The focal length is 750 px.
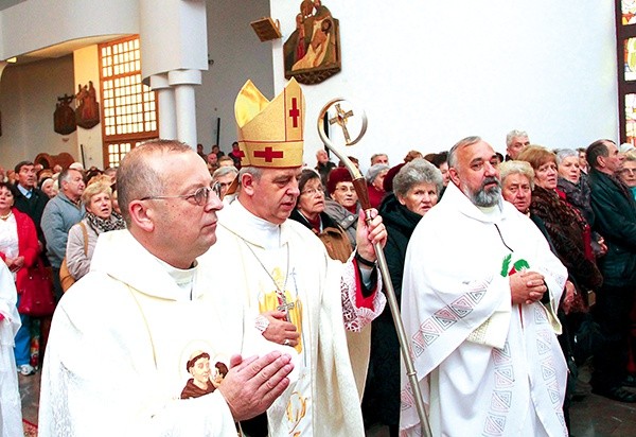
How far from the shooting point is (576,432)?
510cm

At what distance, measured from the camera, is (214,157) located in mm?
11891

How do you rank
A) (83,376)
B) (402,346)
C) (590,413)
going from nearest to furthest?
(83,376), (402,346), (590,413)

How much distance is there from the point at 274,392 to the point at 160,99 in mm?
13308

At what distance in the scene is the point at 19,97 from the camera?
23094mm

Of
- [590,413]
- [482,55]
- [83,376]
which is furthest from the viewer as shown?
[482,55]

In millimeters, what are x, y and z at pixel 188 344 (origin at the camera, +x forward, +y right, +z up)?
(2156, -371, -359)

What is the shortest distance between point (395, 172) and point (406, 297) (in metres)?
1.88

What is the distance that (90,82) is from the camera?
19.5 metres

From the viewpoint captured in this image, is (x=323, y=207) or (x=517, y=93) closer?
(x=323, y=207)

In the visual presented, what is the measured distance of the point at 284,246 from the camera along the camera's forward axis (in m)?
3.29

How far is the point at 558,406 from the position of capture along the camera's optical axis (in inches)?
143

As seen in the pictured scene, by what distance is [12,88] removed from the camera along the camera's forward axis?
23.3m

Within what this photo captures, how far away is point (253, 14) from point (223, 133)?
10.7ft

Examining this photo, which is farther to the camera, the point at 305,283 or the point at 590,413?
the point at 590,413

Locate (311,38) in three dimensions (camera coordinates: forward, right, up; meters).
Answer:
(11.80, -0.11, 2.81)

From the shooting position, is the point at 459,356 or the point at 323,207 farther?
the point at 323,207

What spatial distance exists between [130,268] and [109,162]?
18126 millimetres

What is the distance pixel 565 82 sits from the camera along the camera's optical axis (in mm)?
10914

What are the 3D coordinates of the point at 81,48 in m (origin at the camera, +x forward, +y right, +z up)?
(19.64, -6.17, 4.43)

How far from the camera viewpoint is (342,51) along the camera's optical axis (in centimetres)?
1168

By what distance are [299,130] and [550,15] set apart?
8.51 m

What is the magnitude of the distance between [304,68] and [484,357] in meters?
9.02
